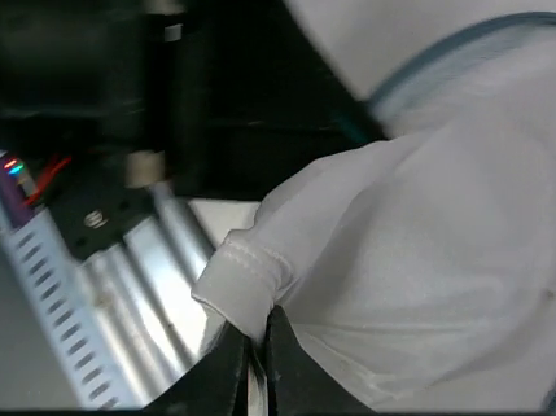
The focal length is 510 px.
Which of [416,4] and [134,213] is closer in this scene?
[416,4]

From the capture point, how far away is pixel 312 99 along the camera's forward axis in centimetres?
16.1

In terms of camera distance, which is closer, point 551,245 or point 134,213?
point 551,245

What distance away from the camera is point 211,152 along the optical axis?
5.89 inches

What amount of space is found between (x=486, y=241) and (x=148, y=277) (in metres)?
0.202

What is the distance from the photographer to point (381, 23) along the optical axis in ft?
0.957

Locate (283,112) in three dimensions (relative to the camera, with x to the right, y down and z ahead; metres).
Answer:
(0.001, -0.029, 0.157)

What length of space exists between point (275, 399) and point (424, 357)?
12.9 centimetres

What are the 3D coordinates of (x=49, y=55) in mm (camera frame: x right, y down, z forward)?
(-62, -42, 139)

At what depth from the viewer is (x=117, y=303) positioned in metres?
0.325

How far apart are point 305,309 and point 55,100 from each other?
101 millimetres

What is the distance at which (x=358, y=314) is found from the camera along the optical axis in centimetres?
18.2

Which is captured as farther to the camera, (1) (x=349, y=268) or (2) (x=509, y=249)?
(2) (x=509, y=249)

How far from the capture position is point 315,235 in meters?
0.153

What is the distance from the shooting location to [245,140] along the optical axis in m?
0.154

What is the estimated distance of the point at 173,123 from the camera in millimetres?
142

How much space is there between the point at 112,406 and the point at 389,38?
0.281m
